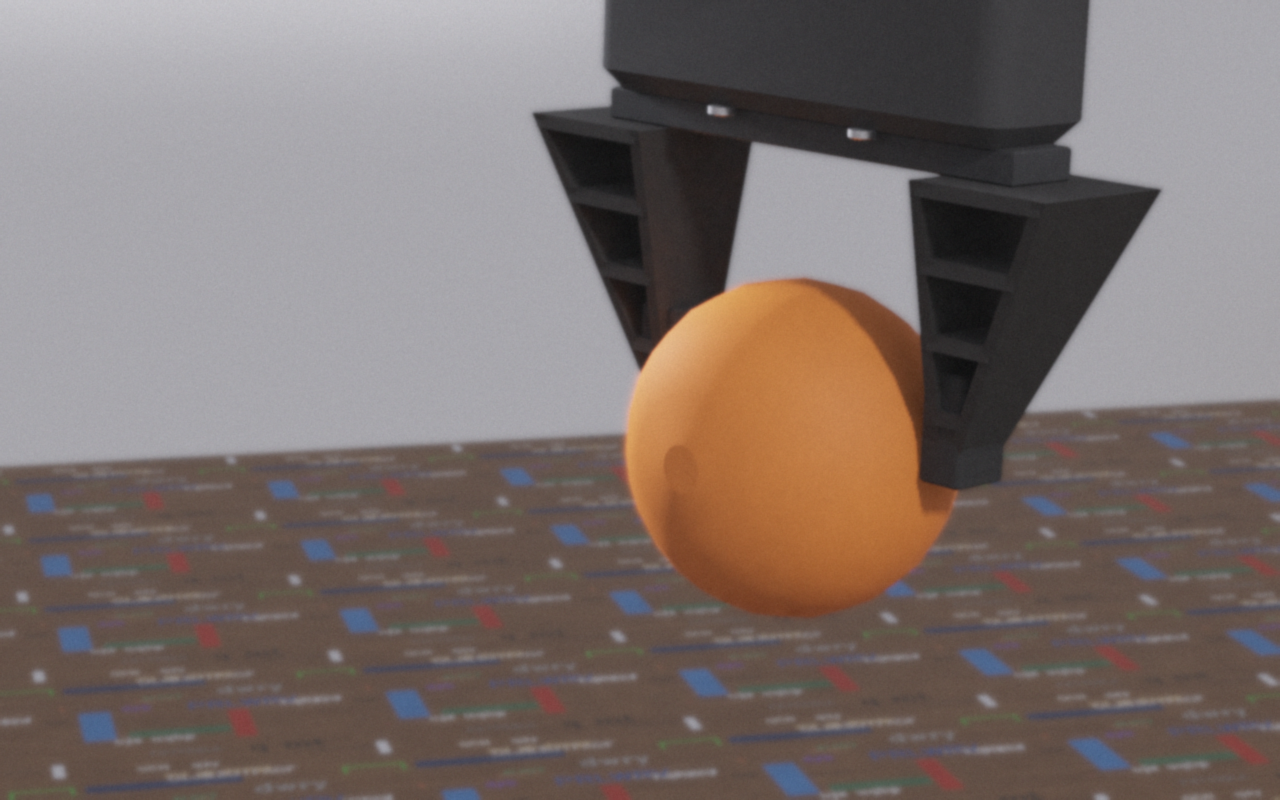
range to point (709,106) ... 0.55 metres
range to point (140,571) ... 4.14 metres
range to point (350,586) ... 4.07 metres
